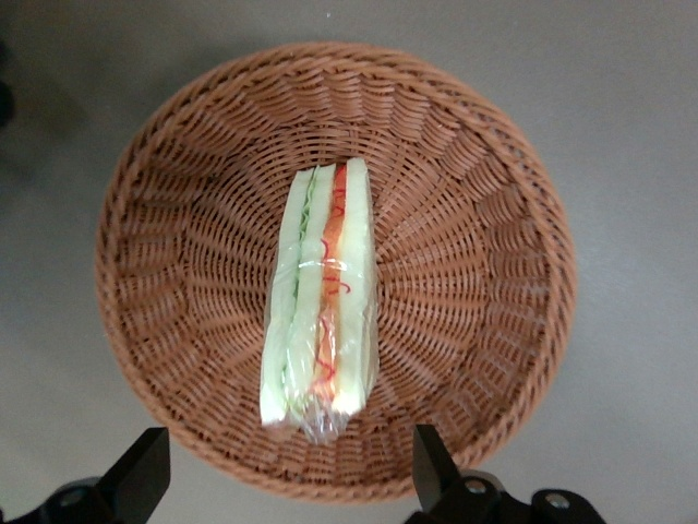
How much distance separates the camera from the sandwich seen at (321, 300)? That's 213 mm.
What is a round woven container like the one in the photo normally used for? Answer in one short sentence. It is normally used for holding or serving things such as bread or fruit.
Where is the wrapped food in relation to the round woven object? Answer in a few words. Inside the woven basket
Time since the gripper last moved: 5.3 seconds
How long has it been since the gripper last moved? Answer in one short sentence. It has been 5.3 seconds since the gripper last moved.
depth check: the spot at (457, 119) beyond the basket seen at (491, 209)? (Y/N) N
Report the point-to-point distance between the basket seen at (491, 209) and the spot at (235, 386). Approximately 225 mm.
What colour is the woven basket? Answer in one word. Brown
